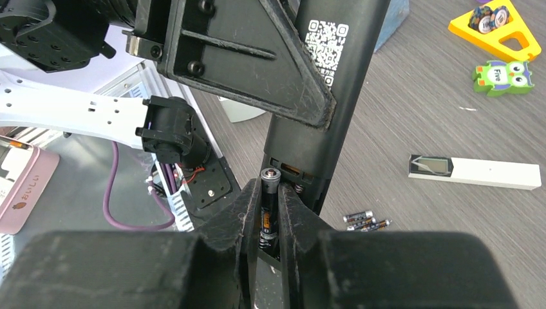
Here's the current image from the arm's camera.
The white bar is to the right of the end effector, true? (yes/no)
Answer: Yes.
How much farther forward along the tool axis is the white bar than the fingertips? Use cm. Just the number.
Answer: 13.4
